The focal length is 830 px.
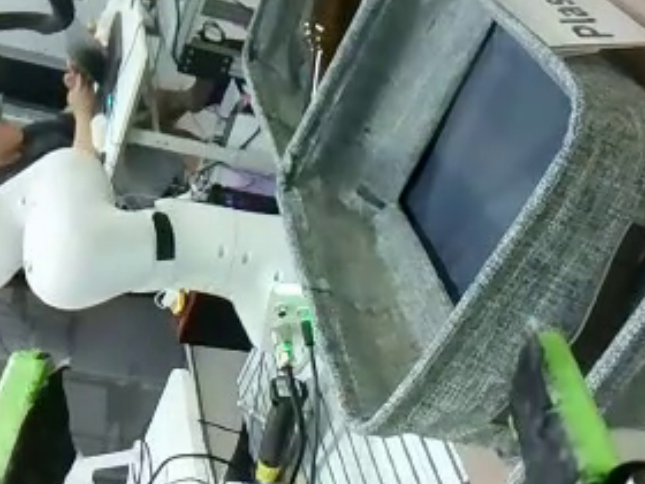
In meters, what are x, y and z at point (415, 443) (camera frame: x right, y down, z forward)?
(0.097, 0.209, 0.847)

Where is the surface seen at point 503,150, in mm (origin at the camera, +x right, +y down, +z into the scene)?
(121, -59, 549)

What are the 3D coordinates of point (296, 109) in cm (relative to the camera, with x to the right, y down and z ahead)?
(-2.6, -13.3, 83.4)

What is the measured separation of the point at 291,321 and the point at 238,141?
1.785 m

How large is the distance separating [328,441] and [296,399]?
0.082 metres

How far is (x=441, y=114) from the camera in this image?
618 millimetres

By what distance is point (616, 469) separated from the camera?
101 mm

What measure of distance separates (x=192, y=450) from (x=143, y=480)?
0.174 meters

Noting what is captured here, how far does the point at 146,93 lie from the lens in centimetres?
246.2

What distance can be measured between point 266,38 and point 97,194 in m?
0.285

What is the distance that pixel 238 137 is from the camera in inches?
109.57

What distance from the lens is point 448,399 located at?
1.366 ft

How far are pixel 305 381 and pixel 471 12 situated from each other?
1.977ft

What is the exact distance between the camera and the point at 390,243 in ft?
2.041

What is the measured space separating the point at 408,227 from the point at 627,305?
0.246m

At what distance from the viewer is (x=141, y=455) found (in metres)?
1.304

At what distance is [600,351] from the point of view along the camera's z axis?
0.410 m

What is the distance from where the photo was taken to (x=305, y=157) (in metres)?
0.650
